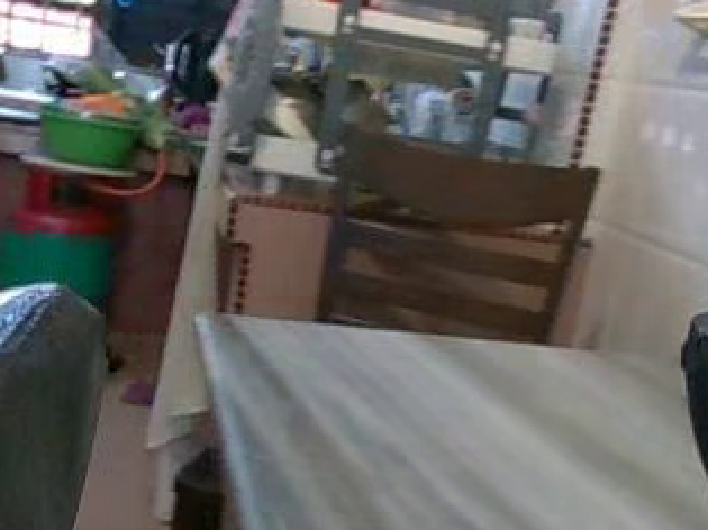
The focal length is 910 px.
[request] Let me check the distance from pixel <410, 396> to pixel <488, 506>. Give it in cm. Number only.
[reply] 15.4
[request] Given pixel <410, 396> and pixel <46, 340>, return the one farther from the camera.
[reply] pixel <410, 396>
[request] Tell me if pixel <470, 452> is beyond 38cm from the camera. (yes/no)
[reply] yes
